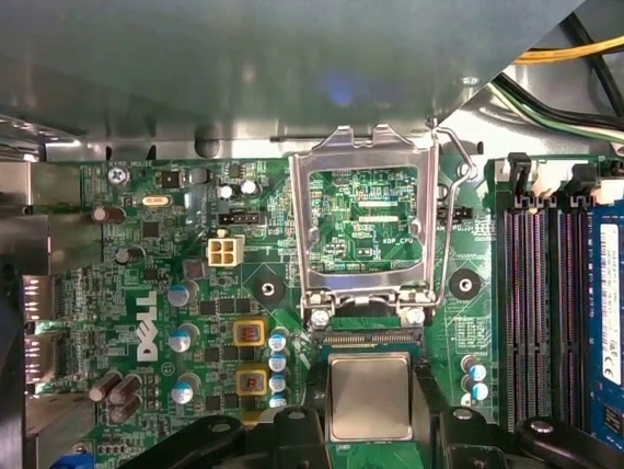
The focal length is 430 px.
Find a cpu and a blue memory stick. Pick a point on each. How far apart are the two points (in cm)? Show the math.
Cpu: pixel (371, 396), depth: about 15.6 cm
Blue memory stick: pixel (612, 316), depth: about 14.6 cm
Difference across the image: about 8.7 cm
Depth difference = 15.6 - 14.6 = 1.0 cm
Distance = sqrt(difference across the image^2 + depth difference^2) = sqrt(8.7^2 + 1.0^2) = 8.8 cm
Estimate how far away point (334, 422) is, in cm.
15.5
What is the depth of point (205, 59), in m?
0.082
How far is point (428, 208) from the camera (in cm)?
14.7
